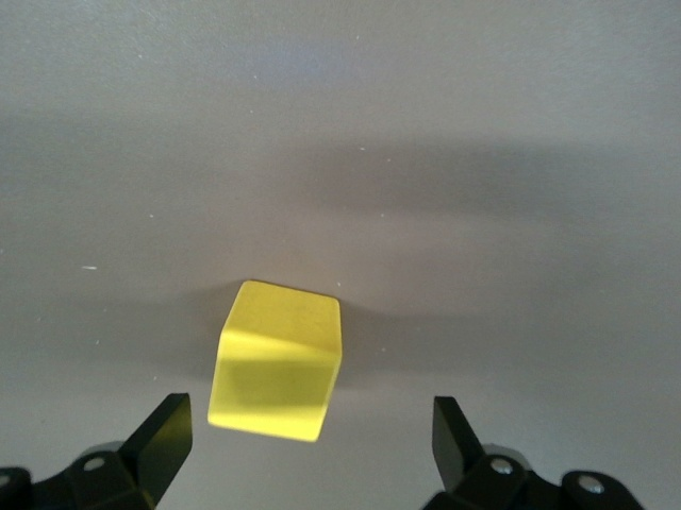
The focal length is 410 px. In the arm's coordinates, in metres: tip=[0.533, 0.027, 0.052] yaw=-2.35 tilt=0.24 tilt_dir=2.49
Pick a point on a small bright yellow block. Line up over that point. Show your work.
Small bright yellow block: at (280, 351)
Going straight down, the gripper lands at: (316, 397)
Error right in the image: about -0.013 m
Error up in the image: about 0.023 m
Image right, in the arm's axes = (cos(yaw), sin(yaw)) = (cos(-2.35), sin(-2.35)) = (-0.703, -0.711)
Image up, in the arm's axes = (-sin(yaw), cos(yaw)) = (0.711, -0.703)
Move = error right * image right + error up * image up = -0.013 * (-0.703, -0.711) + 0.023 * (0.711, -0.703) = (0.025, -0.007) m
Target = tip + move = (0.533, 0.027) + (0.025, -0.007) = (0.558, 0.020) m
Length of the move = sqrt(0.025^2 + (-0.007)^2) = 0.026 m
Lined up to begin with (within 0.02 m)? 0.026 >= 0.02, so no
